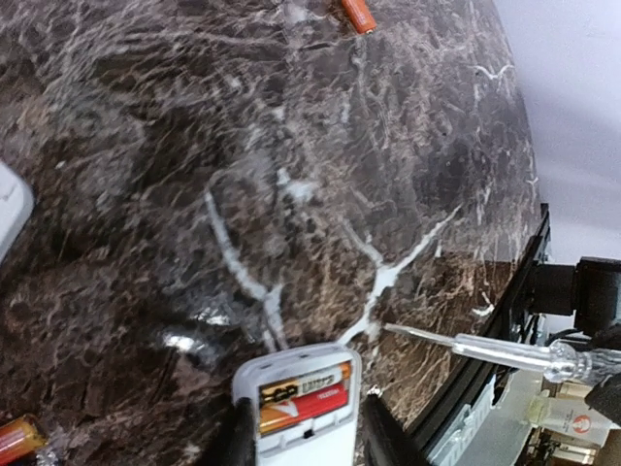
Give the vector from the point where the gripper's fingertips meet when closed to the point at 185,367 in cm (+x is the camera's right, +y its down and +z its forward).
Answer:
(-4.1, -1.0, 0.7)

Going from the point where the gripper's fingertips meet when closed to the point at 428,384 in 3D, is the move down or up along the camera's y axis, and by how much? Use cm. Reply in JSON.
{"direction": "down", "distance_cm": 4.8}

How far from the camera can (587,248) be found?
0.45 m

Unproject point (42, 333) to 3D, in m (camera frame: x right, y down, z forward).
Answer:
(-0.073, 0.028, 0.071)

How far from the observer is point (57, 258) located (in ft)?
0.24

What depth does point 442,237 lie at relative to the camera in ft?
0.66

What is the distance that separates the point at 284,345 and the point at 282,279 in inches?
1.03

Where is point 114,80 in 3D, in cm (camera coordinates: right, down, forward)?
(-5.7, -4.6, 8.2)

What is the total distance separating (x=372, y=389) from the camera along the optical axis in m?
0.16

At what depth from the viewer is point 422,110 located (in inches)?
7.36

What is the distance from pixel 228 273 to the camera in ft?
0.36

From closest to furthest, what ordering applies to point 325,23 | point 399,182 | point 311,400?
point 311,400 < point 325,23 < point 399,182

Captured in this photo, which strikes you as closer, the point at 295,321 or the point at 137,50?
the point at 137,50

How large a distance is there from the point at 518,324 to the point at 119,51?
0.41m

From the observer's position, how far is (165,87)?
0.09 metres

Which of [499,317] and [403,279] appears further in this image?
[499,317]

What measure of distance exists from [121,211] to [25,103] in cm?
4.4

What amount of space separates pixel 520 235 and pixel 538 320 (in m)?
0.14

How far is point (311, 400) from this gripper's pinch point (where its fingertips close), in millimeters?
23

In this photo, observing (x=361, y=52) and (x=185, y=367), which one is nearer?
(x=185, y=367)

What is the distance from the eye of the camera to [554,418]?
0.44m

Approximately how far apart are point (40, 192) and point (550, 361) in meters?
0.16

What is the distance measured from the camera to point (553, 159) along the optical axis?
428 millimetres

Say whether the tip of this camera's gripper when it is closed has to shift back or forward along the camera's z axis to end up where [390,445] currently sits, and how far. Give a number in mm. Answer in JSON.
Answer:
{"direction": "back", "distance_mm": 22}

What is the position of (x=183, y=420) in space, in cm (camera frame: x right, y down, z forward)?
(-4.1, 6.4, 9.7)

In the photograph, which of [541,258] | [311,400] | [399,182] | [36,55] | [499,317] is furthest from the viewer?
[541,258]

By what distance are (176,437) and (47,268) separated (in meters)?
0.07
